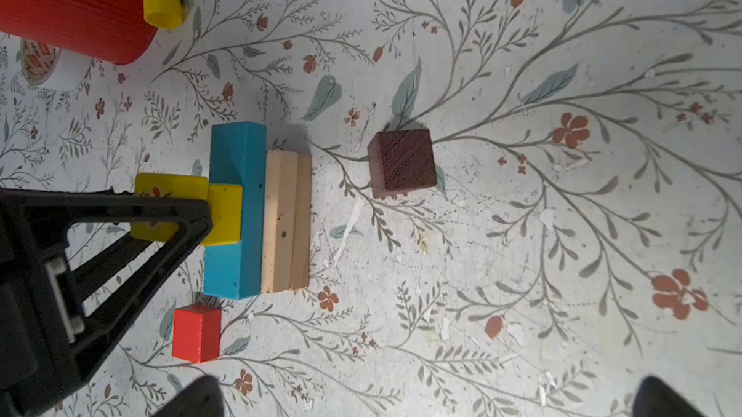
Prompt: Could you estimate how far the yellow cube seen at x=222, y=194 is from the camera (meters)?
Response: 0.212 meters.

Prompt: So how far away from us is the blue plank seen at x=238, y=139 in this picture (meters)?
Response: 0.228 meters.

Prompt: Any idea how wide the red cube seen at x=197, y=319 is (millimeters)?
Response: 33 millimeters.

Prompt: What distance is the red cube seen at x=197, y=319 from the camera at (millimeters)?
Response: 275 millimeters.

